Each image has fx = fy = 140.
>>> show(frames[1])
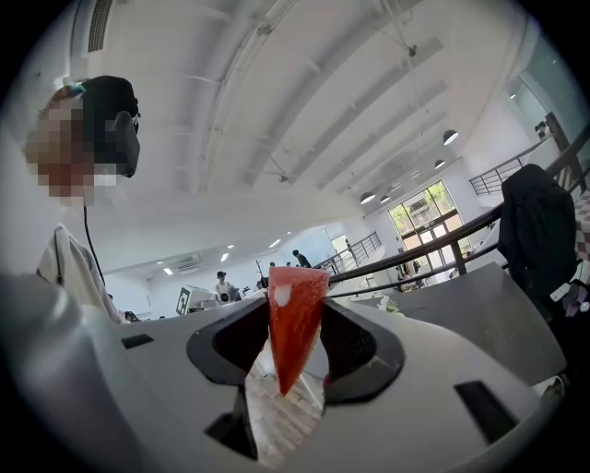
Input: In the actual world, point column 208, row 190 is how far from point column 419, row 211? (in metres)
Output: 8.71
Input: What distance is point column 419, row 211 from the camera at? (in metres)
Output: 5.66
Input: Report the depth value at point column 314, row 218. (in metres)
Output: 4.49
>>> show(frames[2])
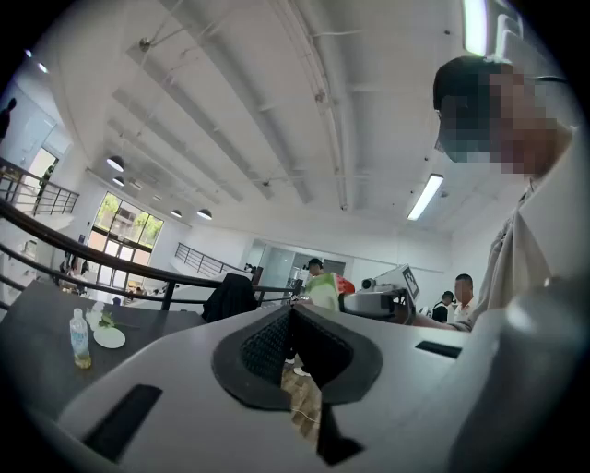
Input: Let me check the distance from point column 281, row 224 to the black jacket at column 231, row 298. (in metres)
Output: 3.47
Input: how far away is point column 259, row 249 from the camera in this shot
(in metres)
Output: 5.99
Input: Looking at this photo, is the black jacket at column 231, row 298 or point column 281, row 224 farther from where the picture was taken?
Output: point column 281, row 224
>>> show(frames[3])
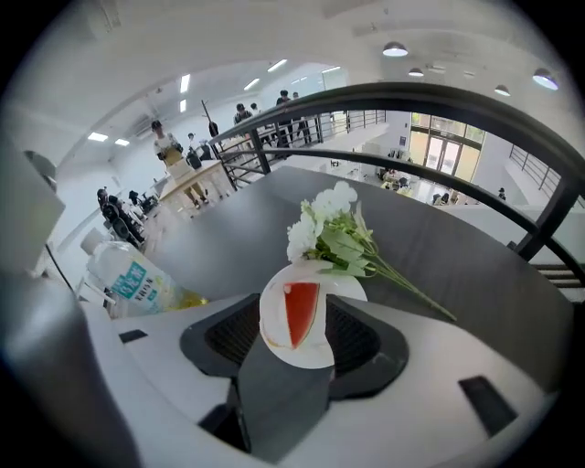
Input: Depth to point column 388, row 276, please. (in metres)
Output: 0.20
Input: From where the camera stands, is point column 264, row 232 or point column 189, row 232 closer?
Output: point column 264, row 232
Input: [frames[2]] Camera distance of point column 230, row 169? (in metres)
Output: 3.71
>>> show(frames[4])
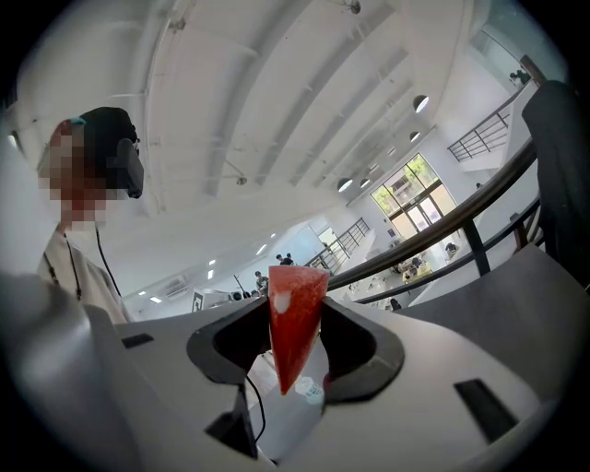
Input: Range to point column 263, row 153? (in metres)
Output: 2.96
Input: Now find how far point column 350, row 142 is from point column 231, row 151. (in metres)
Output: 4.07
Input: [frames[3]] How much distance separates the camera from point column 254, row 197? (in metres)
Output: 0.50
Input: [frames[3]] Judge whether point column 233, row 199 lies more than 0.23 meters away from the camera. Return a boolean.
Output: True
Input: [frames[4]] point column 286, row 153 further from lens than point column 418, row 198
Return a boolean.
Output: False
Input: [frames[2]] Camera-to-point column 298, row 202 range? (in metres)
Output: 4.42
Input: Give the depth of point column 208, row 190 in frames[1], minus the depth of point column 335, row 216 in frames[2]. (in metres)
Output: -1.21
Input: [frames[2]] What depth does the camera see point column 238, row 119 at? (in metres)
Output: 2.13
